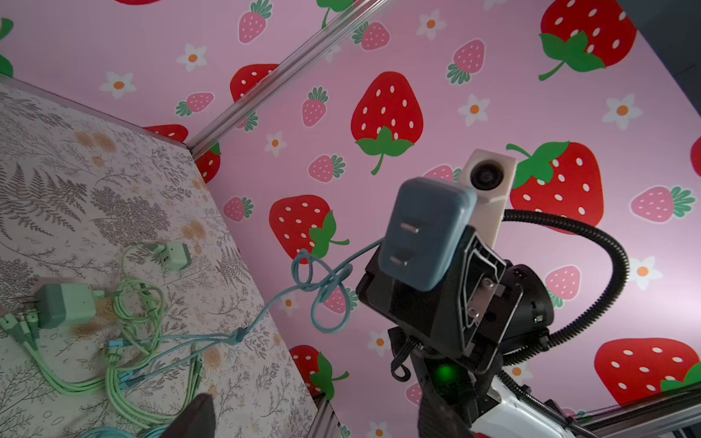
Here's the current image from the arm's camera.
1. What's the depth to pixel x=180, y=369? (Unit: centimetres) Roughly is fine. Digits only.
41
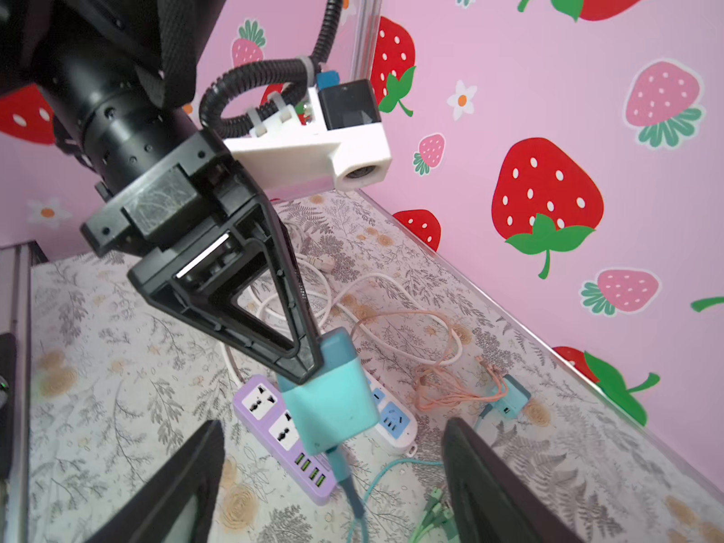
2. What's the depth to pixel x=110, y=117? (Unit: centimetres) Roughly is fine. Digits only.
13
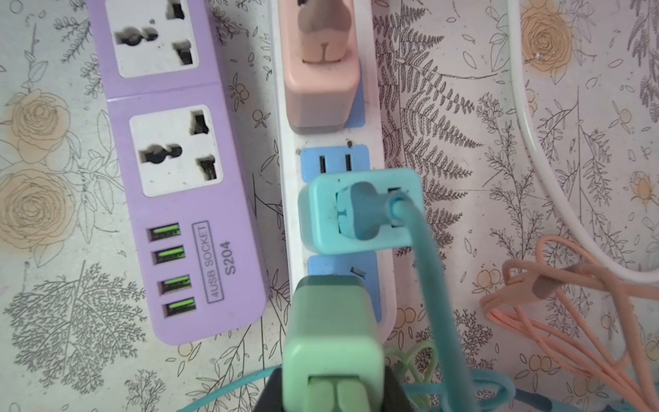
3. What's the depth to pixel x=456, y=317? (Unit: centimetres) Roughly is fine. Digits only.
18
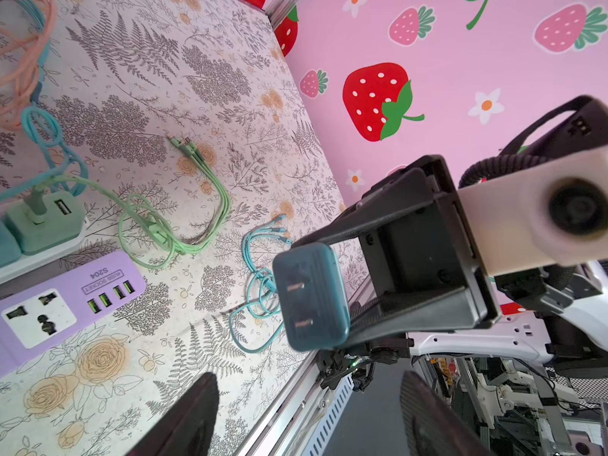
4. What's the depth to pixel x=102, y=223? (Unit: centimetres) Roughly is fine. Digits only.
29
